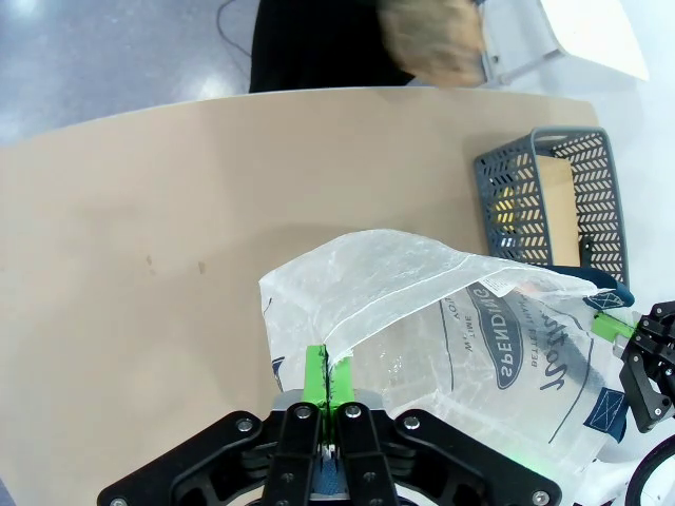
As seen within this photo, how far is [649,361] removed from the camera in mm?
210

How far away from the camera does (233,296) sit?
417 mm

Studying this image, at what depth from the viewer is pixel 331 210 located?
45.9 cm

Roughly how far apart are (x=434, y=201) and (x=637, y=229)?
117.5cm

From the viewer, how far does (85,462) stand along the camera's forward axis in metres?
0.341

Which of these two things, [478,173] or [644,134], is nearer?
[478,173]

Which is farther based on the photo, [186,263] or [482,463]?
[186,263]

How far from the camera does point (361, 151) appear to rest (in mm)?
471

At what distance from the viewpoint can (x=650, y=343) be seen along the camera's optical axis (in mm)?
208

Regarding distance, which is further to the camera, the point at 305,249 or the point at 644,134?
the point at 644,134

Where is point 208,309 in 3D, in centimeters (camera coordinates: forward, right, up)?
(40.6, -13.4, -5.3)

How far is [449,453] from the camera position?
8.6cm

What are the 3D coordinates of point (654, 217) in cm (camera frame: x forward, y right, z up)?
(101.9, 117.6, 15.8)

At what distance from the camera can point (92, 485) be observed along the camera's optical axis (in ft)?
1.116

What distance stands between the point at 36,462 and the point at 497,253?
0.664 m

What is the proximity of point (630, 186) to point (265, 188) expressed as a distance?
1.387 metres

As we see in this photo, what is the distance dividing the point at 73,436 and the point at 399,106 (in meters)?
0.589

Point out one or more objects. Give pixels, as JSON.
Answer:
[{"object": "navy round logo", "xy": [513, 344]}]
